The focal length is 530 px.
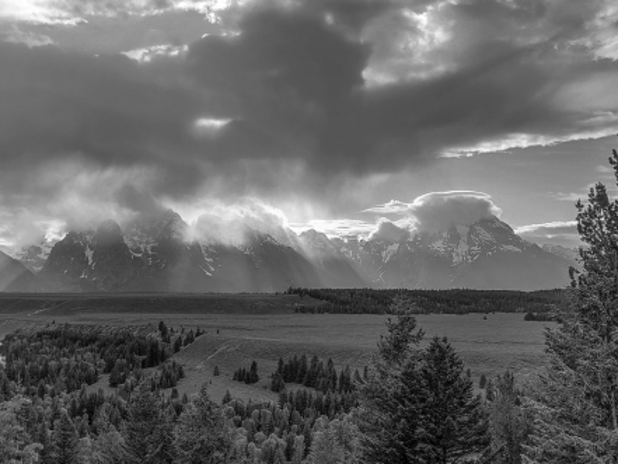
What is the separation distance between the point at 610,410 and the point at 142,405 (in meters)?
20.8

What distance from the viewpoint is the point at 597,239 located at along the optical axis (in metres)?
16.8

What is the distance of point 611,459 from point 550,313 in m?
12.3

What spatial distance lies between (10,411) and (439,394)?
1708 cm

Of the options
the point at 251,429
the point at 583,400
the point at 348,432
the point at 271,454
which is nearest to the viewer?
the point at 583,400

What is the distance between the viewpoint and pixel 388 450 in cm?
2065

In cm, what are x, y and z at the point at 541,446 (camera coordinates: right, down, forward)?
(586, 549, 1448)

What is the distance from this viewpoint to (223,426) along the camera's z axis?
2872 cm

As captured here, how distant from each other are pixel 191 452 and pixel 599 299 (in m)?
19.9

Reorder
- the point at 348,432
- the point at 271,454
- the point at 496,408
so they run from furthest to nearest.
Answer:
the point at 271,454
the point at 496,408
the point at 348,432

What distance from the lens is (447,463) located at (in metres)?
20.6

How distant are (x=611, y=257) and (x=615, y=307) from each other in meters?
1.43

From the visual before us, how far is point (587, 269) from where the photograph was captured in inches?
650

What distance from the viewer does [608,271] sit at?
15275mm

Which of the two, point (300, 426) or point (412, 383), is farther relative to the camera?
point (300, 426)

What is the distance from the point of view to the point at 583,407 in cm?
1457

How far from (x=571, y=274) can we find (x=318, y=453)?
63.7 feet

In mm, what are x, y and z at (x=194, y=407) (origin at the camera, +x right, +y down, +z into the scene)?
(-6323, 9562, 28388)

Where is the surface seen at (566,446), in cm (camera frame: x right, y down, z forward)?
(670, 566, 1500)

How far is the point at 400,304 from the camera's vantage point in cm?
2490

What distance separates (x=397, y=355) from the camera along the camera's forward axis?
24783 mm

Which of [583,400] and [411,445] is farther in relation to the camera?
[411,445]

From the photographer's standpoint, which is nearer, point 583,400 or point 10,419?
point 583,400
